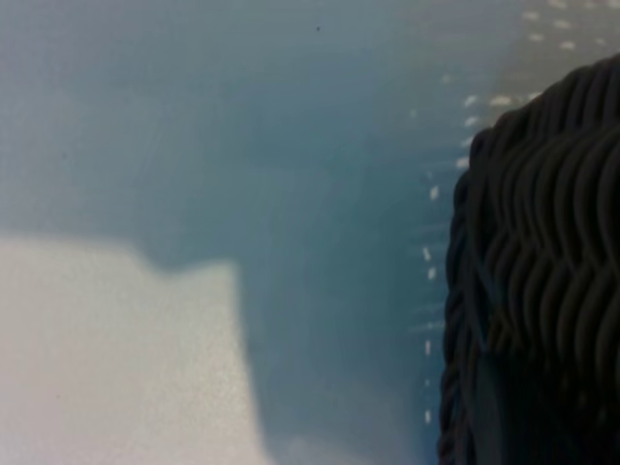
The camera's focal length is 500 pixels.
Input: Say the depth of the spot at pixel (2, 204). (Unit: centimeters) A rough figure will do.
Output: Approximately 14 cm
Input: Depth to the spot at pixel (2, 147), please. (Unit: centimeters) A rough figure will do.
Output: Approximately 14 cm
